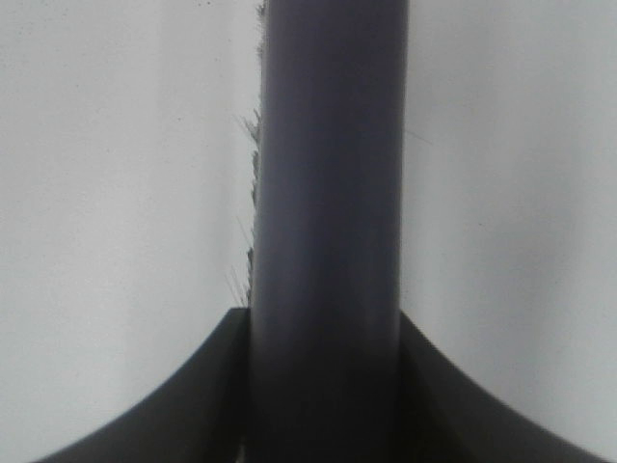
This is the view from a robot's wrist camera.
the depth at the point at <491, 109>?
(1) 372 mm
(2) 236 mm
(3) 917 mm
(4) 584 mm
2
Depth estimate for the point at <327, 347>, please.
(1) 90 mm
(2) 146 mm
1
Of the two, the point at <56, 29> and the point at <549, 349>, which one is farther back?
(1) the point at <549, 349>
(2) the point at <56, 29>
1
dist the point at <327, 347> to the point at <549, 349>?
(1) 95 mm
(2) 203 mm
2
